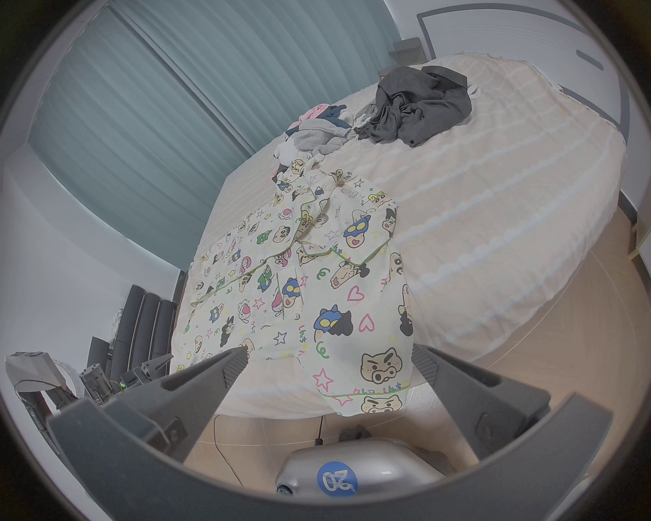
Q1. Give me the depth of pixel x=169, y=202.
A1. 1294 millimetres

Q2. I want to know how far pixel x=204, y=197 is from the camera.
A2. 1421 millimetres

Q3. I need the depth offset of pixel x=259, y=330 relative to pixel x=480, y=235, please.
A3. 88 millimetres

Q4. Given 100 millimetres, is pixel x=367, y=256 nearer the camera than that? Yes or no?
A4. no

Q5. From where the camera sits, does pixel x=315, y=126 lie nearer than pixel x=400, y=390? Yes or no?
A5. no

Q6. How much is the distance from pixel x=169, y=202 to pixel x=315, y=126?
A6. 1680 millimetres

